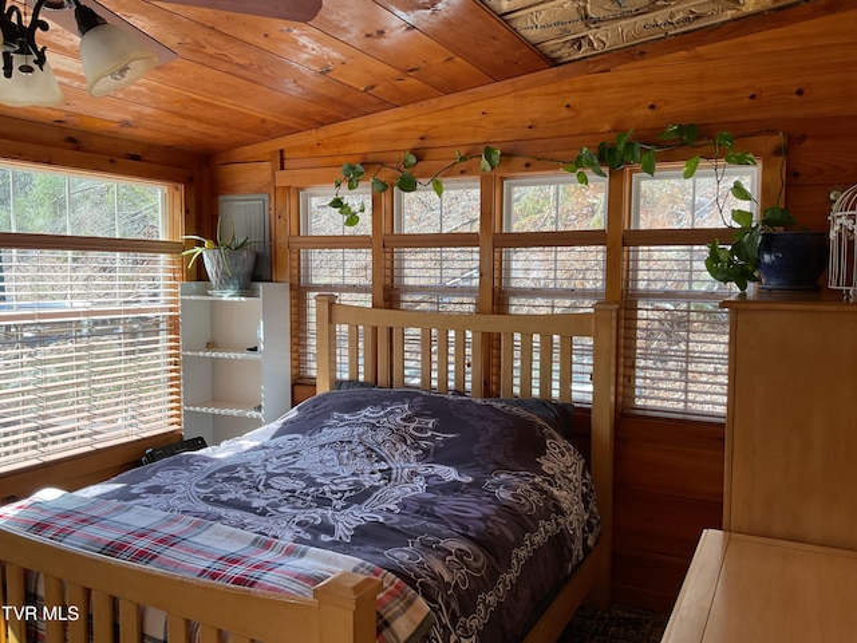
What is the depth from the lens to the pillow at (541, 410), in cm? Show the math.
Edges: (495, 398), (571, 438)
Actual span parallel to the image plane ≈ 34.7 cm
Span in pixels = √((571 - 495)² + (438 - 398)²) = 86 px
Focal length ≈ 730 px
Distance = focal length · actual span / span in pixels = 730 · 34.7 / 86 = 294.5 cm
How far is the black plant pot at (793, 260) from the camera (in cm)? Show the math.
Edges: (758, 260), (827, 260)
Actual span parallel to the image plane ≈ 19.3 cm
Span in pixels = 827 - 758 = 69 px
Distance = focal length · actual span / span in pixels = 730 · 19.3 / 69 = 204.2 cm
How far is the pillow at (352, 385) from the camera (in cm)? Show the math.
Edges: (333, 385), (376, 385)
Actual span parallel to the image plane ≈ 20.4 cm
Span in pixels = 376 - 333 = 43 px
Distance = focal length · actual span / span in pixels = 730 · 20.4 / 43 = 346.3 cm
